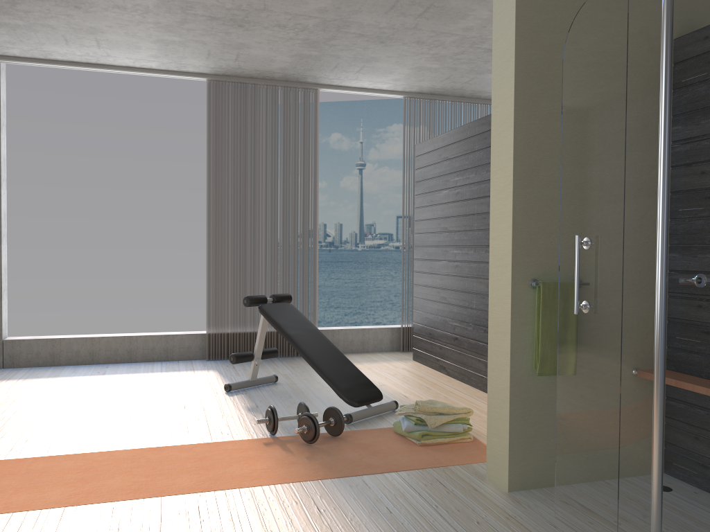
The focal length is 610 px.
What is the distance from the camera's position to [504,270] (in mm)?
2833

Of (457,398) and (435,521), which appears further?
(457,398)

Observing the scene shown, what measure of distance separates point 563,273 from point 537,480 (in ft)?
3.41

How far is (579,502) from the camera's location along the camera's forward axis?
7.75 ft

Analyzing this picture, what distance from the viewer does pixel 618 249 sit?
2.16 metres

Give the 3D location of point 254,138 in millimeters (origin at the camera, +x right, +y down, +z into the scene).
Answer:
(-989, -1256, 6070)

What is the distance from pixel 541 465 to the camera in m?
2.85

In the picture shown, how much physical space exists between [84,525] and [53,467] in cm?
77

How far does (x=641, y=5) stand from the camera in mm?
2058

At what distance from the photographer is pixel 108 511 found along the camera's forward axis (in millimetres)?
2566

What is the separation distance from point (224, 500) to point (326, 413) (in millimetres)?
1037

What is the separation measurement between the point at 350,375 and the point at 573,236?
2195 mm

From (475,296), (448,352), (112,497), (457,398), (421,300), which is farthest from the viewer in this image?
(421,300)

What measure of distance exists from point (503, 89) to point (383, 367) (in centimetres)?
343

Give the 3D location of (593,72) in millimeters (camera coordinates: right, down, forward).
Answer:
(888, -721, 2287)

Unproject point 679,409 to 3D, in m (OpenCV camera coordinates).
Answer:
(1.06, 0.47, 2.01)

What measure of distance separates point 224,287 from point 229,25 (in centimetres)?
249

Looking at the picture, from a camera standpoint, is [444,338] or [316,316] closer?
[444,338]

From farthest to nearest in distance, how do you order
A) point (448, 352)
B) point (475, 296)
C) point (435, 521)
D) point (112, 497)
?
point (448, 352) > point (475, 296) > point (112, 497) > point (435, 521)

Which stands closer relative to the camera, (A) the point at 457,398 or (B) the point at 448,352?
(A) the point at 457,398

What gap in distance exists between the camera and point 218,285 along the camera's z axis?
6007 mm

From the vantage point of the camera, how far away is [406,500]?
2.70 meters

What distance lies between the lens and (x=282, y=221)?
6171 millimetres
